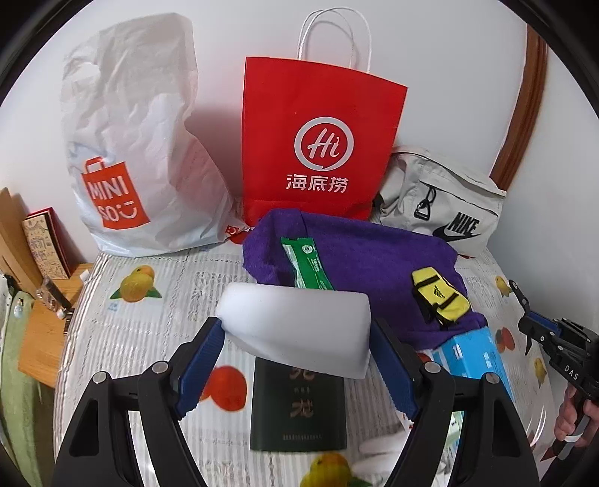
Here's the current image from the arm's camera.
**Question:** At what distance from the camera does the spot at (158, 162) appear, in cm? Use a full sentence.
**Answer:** Looking through the camera, the spot at (158, 162) is about 19.0 centimetres away.

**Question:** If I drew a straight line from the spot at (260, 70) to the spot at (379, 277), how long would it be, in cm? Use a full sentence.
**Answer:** The straight-line distance between the spot at (260, 70) and the spot at (379, 277) is 33.8 centimetres.

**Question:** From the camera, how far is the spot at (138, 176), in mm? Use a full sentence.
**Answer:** The range from the camera to the spot at (138, 176) is 189 millimetres.

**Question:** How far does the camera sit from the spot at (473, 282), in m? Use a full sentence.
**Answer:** Seen from the camera, the spot at (473, 282) lies at a depth of 0.377 metres.

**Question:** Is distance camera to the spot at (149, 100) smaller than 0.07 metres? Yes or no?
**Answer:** no

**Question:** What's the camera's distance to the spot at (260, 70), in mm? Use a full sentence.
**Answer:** The spot at (260, 70) is at a depth of 204 millimetres.

